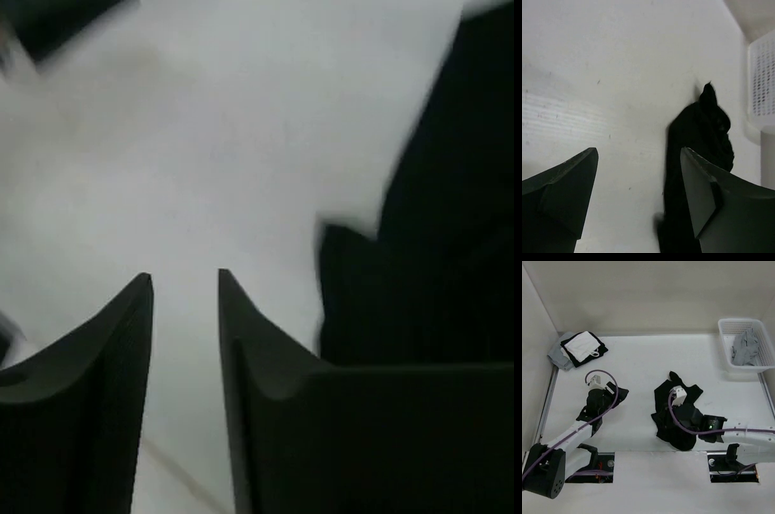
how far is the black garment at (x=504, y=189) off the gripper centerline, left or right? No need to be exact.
Maybe 6 inches to the right.

